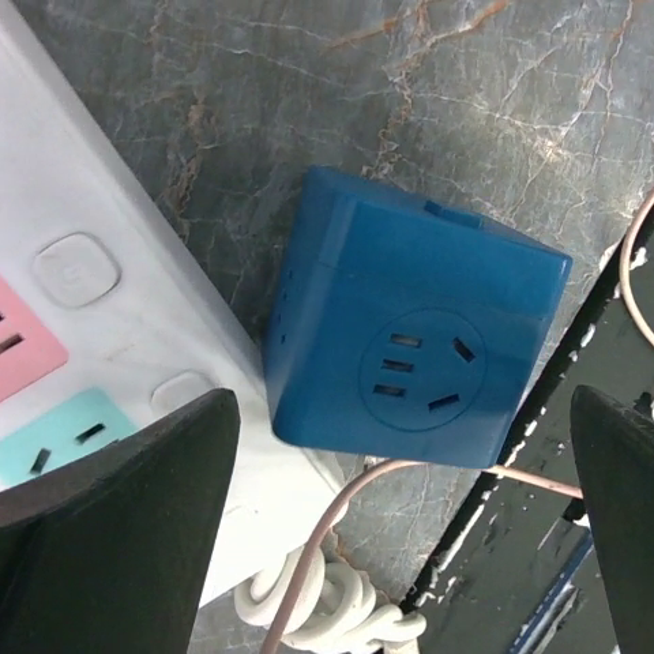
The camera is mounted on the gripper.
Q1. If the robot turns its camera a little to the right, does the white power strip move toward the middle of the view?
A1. No

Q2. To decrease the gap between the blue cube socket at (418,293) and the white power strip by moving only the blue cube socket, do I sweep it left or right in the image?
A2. Left

